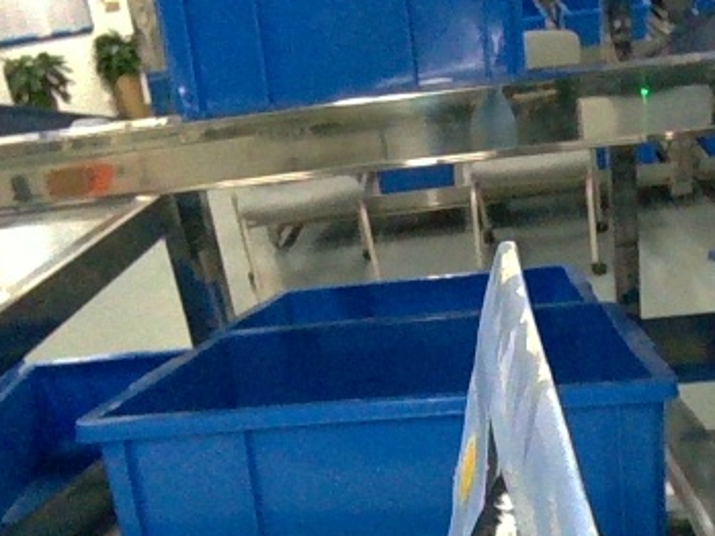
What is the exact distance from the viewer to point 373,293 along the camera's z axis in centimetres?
129.6

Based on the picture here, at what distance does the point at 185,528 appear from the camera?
0.678 metres

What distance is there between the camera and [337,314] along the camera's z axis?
130.7 cm

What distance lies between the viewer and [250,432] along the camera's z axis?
0.651 metres

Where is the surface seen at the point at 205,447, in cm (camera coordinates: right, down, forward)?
(-11.8, 14.2, 65.9)

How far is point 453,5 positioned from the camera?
29.15 inches

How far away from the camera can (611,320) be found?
32.69 inches

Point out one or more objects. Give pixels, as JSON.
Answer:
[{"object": "blue bin", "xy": [390, 457]}]

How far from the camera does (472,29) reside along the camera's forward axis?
743mm

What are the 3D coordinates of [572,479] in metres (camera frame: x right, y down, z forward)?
(0.023, 0.022, 0.084)

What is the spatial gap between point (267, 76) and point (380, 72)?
104mm

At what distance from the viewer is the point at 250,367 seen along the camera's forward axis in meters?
1.005

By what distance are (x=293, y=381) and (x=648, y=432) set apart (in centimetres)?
49.4
